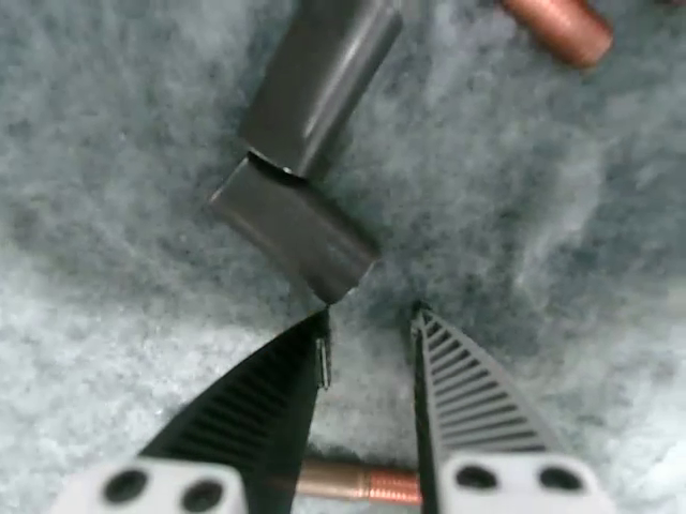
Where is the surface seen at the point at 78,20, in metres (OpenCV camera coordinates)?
(-0.052, -0.046, 0.094)

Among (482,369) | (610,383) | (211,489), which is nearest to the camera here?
(211,489)

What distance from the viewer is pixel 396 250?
0.11 metres

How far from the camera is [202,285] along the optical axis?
0.12 metres

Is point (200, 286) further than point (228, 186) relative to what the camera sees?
Yes

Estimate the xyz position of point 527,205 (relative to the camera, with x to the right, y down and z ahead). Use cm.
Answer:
(3.9, -1.2, 10.4)

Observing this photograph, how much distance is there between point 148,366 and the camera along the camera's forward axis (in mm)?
124

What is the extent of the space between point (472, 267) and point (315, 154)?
4.5cm

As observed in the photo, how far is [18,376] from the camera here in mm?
127

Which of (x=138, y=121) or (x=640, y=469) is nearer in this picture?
(x=138, y=121)

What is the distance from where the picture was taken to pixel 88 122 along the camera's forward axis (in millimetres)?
102

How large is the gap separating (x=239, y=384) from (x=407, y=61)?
74 mm

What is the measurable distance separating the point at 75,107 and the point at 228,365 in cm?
6.8

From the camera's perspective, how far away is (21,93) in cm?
10.0

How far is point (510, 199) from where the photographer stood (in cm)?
10.3

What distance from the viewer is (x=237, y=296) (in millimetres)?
115

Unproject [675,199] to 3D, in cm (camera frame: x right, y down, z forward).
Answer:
(7.0, -1.2, 10.2)

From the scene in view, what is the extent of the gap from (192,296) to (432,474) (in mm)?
69

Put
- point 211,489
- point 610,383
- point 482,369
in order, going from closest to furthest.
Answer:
1. point 211,489
2. point 482,369
3. point 610,383

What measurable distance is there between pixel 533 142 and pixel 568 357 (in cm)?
5.3

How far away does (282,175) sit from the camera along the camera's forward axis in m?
0.09

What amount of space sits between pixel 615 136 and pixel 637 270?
31mm

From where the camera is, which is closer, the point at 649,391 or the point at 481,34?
the point at 481,34
